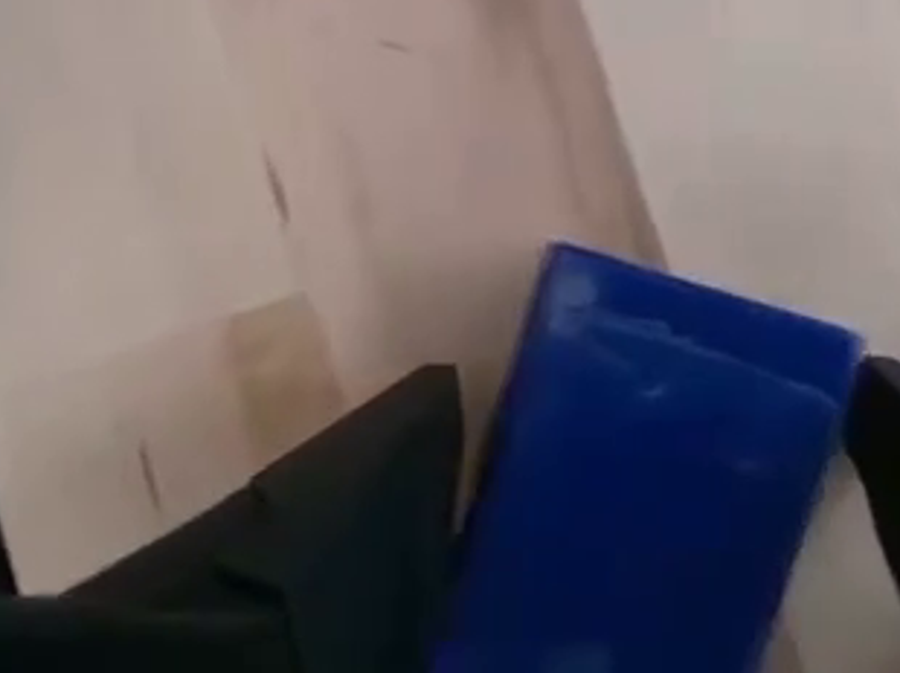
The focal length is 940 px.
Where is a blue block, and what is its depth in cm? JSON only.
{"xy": [680, 384], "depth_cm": 8.8}
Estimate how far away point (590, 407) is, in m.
0.09
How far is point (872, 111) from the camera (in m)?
0.10
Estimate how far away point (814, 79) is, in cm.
9.9
